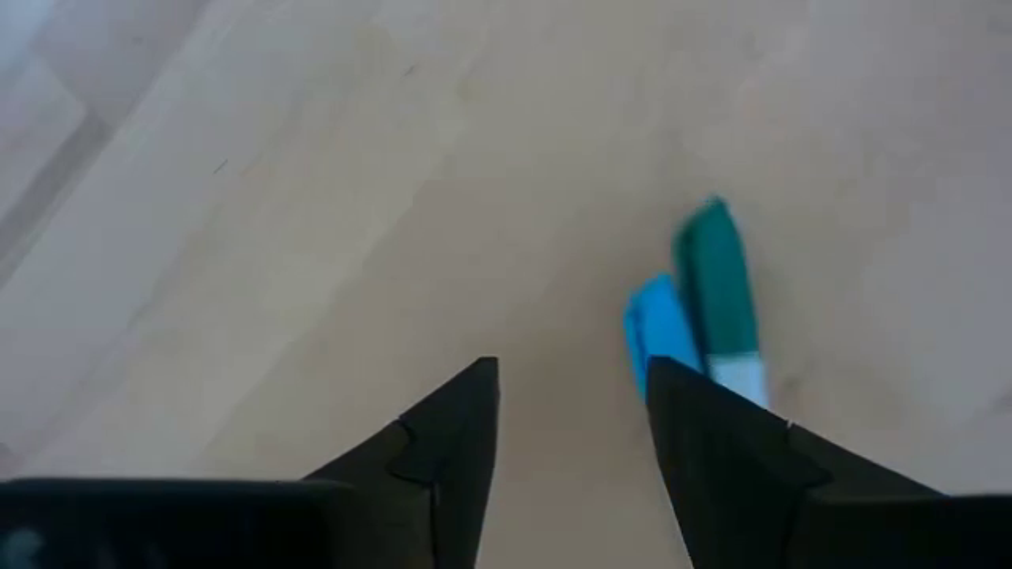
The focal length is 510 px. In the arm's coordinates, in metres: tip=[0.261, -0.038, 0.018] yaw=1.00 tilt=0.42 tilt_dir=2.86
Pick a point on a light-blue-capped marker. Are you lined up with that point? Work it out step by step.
Light-blue-capped marker: at (657, 323)
Spot straight below the gripper: (562, 366)
Gap right in the image ≈ 0.023 m
Gap up in the image ≈ 0.012 m
Image right, in the arm's axes = (cos(yaw), sin(yaw)) = (cos(1.00), sin(1.00)) = (0.540, 0.841)
Image up, in the arm's axes = (-sin(yaw), cos(yaw)) = (-0.841, 0.540)
Move = gap right × image right + gap up × image up = 0.023 × (0.540, 0.841) + 0.012 × (-0.841, 0.540) = (0.002, 0.026) m
Target = tip + move = (0.261, -0.038) + (0.002, 0.026) = (0.263, -0.012) m
Length of the move = √(0.002² + 0.026²) = 0.026 m
Lined up (within 0.02 m)? 0.026 ≥ 0.02, so no
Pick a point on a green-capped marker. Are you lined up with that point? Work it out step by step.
Green-capped marker: at (715, 293)
Spot straight below the gripper: (562, 366)
Gap right in the image ≈ 0.038 m
Gap up in the image ≈ 0.019 m
Image right, in the arm's axes = (cos(yaw), sin(yaw)) = (cos(1.00), sin(1.00)) = (0.540, 0.841)
Image up, in the arm's axes = (-sin(yaw), cos(yaw)) = (-0.841, 0.540)
Move = gap right × image right + gap up × image up = 0.038 × (0.540, 0.841) + 0.019 × (-0.841, 0.540) = (0.005, 0.042) m
Target = tip + move = (0.261, -0.038) + (0.005, 0.042) = (0.266, 0.004) m
Length of the move = √(0.005² + 0.042²) = 0.042 m
Lined up (within 0.02 m)? 0.042 ≥ 0.02, so no
